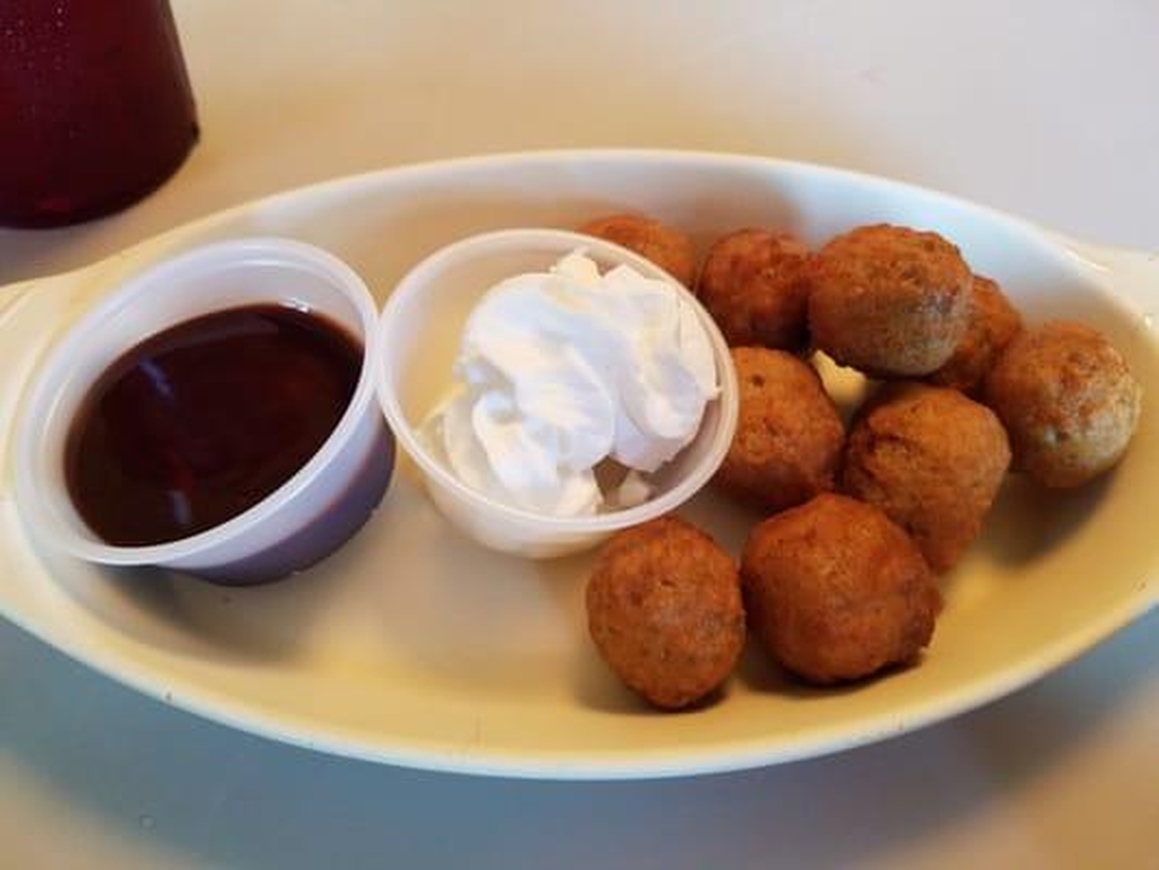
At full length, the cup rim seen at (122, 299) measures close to 2.6 inches.
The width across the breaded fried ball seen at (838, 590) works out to 1.3 inches.
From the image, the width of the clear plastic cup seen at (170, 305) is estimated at 2.4 inches.
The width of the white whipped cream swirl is 1.9 inches.
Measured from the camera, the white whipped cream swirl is 11.2 inches away.
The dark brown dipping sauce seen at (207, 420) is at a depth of 11.5 inches.
